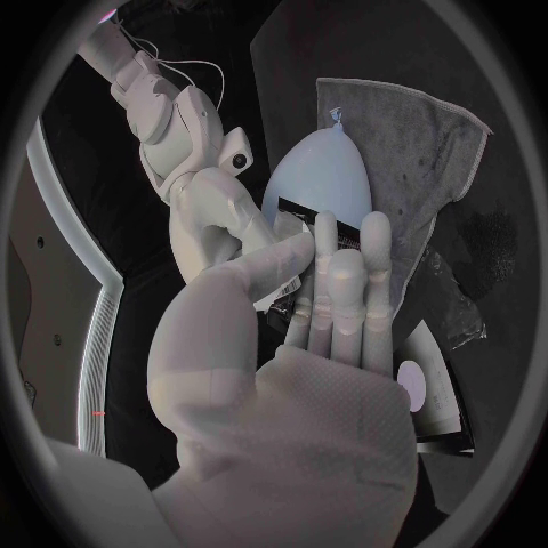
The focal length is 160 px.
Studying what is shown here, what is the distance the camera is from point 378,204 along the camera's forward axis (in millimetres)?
208

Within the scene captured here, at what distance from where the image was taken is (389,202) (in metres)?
0.184

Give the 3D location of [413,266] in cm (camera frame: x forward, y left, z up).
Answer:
(17.1, -20.0, 1.0)

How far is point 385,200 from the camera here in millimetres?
191

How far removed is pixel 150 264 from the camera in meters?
1.090

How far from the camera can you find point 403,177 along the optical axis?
146 millimetres

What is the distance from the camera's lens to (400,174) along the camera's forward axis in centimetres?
14.9

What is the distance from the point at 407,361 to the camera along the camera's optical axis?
0.224 m

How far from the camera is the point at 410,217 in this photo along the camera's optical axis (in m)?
0.156

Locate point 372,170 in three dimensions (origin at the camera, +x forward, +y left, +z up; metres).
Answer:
(0.195, -0.154, 0.133)

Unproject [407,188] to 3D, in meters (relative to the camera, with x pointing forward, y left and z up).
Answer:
(0.147, -0.173, 0.091)

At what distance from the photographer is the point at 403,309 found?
219 mm
